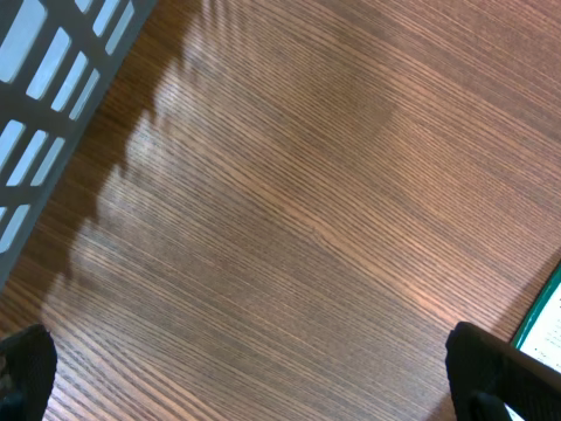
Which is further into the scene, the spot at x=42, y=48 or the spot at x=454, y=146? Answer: spot at x=454, y=146
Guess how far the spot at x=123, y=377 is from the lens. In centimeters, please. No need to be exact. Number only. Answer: 23
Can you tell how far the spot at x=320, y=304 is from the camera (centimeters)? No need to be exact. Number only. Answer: 25
